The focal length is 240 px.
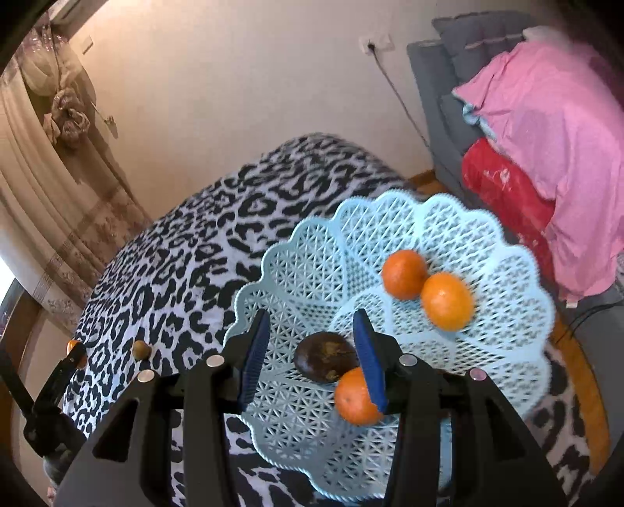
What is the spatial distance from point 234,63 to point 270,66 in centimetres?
17.1

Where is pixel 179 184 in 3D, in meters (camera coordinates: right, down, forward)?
(-0.713, -0.392, 1.137)

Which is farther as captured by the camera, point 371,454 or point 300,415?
point 300,415

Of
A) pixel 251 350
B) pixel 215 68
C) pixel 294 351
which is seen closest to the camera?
pixel 251 350

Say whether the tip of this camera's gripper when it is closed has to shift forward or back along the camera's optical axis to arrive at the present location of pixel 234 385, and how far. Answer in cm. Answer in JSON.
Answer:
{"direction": "back", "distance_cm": 6.0}

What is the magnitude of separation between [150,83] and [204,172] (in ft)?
1.965

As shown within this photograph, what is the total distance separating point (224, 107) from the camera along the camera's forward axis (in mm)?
936

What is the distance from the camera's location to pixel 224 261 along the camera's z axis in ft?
1.005

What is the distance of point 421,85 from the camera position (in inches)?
36.37

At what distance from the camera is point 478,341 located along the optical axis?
131mm

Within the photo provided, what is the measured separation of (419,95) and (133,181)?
1668mm

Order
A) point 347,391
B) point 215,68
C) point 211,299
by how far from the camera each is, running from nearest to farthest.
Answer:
point 347,391 < point 211,299 < point 215,68

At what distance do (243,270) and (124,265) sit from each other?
0.426 meters

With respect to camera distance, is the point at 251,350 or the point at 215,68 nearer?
the point at 251,350

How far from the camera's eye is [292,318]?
0.638ft

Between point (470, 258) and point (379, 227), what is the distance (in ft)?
0.274

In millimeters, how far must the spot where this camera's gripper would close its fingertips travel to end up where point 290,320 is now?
68

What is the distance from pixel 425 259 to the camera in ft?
0.555

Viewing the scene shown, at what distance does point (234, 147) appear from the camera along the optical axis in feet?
3.534

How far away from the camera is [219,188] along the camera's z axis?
0.488m

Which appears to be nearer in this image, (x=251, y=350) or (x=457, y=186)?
(x=251, y=350)

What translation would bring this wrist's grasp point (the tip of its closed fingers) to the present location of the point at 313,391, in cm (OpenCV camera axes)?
(0.2, 6.2, 2.5)

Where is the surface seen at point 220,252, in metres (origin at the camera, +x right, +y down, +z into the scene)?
(-0.124, -0.004, 0.321)

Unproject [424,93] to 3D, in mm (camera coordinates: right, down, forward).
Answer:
(604, -853, 940)

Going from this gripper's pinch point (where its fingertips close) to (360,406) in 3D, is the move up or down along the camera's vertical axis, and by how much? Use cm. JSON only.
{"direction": "down", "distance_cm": 5.0}

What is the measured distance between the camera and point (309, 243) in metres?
0.208

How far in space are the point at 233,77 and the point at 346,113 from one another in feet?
1.934
